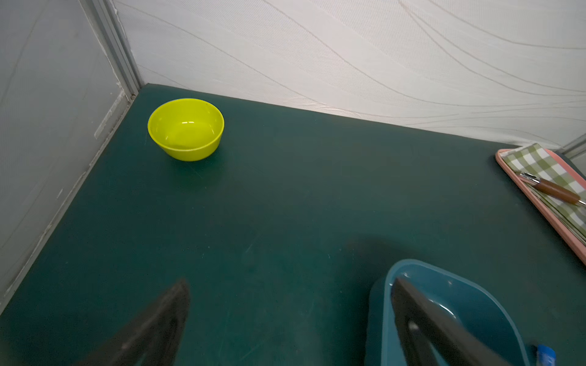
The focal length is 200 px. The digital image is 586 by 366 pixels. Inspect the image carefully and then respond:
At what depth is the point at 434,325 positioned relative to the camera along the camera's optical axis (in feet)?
0.229

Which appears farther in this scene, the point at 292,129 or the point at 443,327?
the point at 292,129

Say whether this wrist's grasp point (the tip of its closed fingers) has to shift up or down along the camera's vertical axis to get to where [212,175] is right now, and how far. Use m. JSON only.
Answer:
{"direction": "up", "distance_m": 0.051}

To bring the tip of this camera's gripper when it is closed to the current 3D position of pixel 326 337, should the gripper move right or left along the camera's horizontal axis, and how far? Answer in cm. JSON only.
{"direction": "right", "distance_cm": 4.5}

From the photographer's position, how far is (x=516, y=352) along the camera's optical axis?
22.8cm

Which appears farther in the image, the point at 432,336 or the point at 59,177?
the point at 59,177

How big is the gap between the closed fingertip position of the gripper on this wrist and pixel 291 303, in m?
0.200

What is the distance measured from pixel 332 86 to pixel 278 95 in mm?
120

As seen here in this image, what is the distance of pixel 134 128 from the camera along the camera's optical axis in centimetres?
36.7

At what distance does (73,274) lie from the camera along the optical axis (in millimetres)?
243

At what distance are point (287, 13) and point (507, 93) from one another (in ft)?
1.739

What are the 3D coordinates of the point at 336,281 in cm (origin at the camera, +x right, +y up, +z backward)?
(6.6, -13.9, -29.1)

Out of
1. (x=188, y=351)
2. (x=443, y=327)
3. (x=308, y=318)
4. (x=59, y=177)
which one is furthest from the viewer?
(x=59, y=177)

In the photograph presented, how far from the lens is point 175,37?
37.2cm

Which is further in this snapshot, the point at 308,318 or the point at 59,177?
the point at 59,177

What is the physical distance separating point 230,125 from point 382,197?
0.323 metres

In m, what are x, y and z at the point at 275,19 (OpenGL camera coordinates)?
(-0.025, 0.251, -0.351)

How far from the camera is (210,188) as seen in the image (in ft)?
1.091

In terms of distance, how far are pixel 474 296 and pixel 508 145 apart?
51.7 centimetres

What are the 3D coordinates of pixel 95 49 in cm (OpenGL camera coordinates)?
(-33.0, 20.1, -34.7)

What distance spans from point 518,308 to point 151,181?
1.964 feet

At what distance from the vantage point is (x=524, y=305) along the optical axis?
323 mm

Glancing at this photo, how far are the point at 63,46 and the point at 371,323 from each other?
559 mm

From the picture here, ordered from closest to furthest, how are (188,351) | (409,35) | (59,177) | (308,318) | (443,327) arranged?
(443,327), (188,351), (308,318), (59,177), (409,35)

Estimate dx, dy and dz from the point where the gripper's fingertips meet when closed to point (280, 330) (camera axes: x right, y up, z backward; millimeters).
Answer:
(-12, -125, -153)

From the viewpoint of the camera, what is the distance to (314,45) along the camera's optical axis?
0.388 meters

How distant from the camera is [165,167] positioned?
33.8 centimetres
